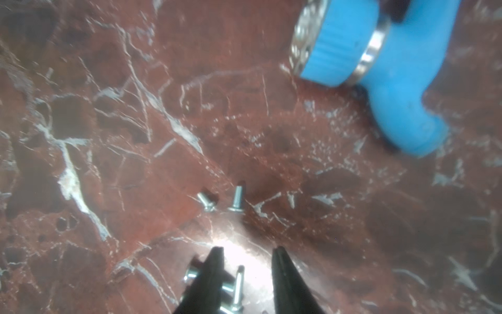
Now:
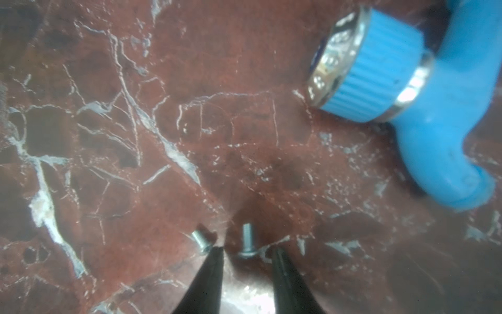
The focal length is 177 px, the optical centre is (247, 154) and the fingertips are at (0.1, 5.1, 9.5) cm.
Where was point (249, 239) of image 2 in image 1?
[240, 196]
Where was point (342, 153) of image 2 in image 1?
[324, 117]
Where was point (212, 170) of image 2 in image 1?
[213, 140]
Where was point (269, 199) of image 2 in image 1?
[262, 162]
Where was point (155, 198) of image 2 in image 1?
[165, 168]
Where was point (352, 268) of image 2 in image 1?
[335, 216]
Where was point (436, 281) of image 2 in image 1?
[408, 223]
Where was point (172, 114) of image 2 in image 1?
[176, 94]
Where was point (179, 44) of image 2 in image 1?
[179, 31]
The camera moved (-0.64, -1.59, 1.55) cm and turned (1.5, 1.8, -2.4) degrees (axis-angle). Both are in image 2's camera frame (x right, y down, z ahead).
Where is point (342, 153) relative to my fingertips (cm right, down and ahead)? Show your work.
Same point in image 1: (324, 117)
Lens distortion: small, but non-square pixels can throw off triangulation
Depth ≈ 9.6 cm
Right of the camera = (x - centre x) × depth / focal length = (342 - 247) × 9.6 / 177 = 5.2 cm
Down from the camera = (y - centre y) × depth / focal length = (153 - 154) × 9.6 / 177 = -0.1 cm
From the fingertips = (right, down, depth) - fingertips = (5.2, -0.1, 9.6) - (0.1, 5.1, 9.5) = (5.1, -5.2, 0.1) cm
Would closing now pinch that exact spot? no
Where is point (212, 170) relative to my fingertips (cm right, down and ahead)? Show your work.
Same point in image 1: (213, 140)
Lens distortion: small, but non-square pixels can throw off triangulation
Depth ≈ 10.8 cm
Right of the camera = (x - centre x) × depth / focal length = (212 - 247) × 10.8 / 177 = -2.1 cm
Down from the camera = (y - centre y) × depth / focal length = (170 - 154) × 10.8 / 177 = 1.0 cm
From the fingertips = (right, down, depth) - fingertips = (-2.1, 1.0, 10.8) - (0.1, 5.1, 9.5) = (-2.2, -4.1, 1.3) cm
Would closing now pinch that exact spot? no
